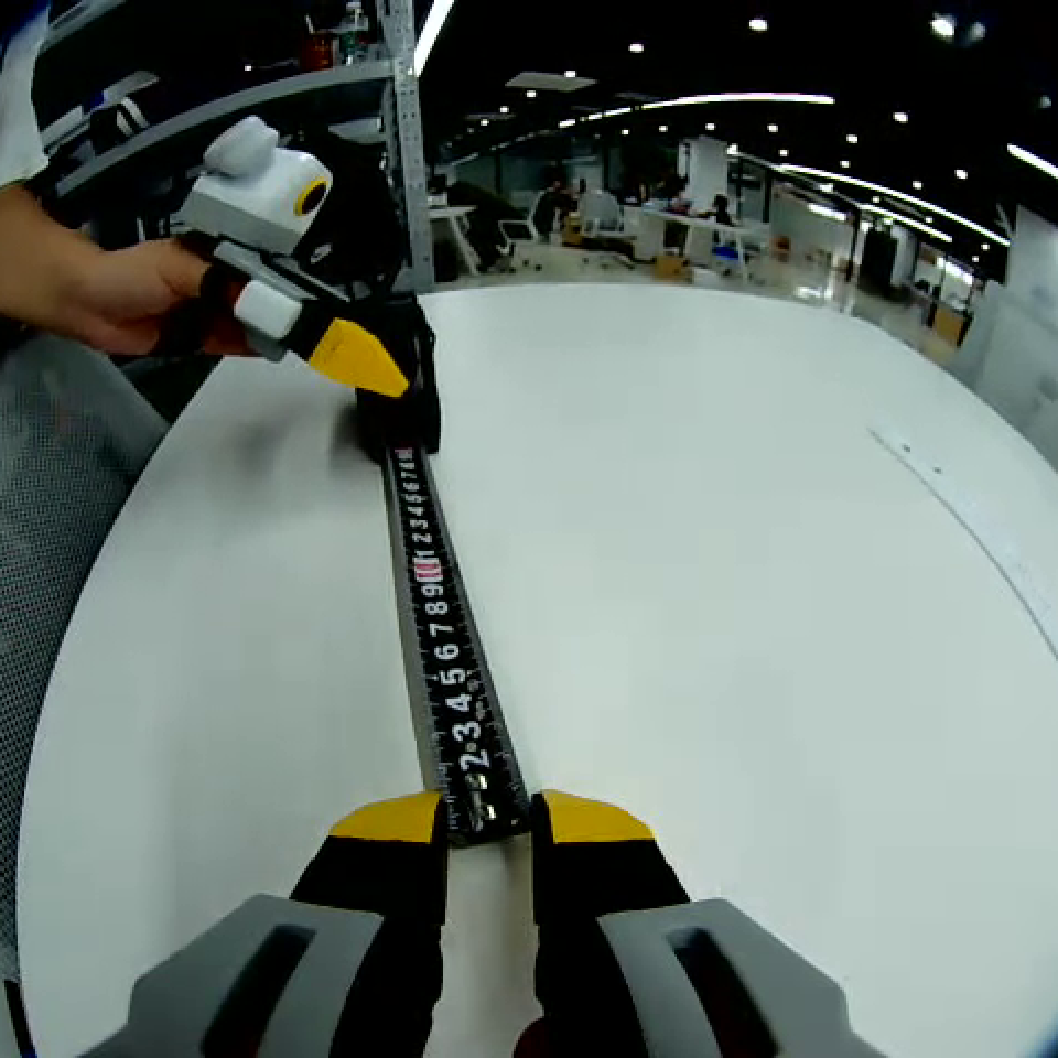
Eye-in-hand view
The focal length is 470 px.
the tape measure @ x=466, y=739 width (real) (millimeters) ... 25
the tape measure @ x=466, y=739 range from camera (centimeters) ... 12.6
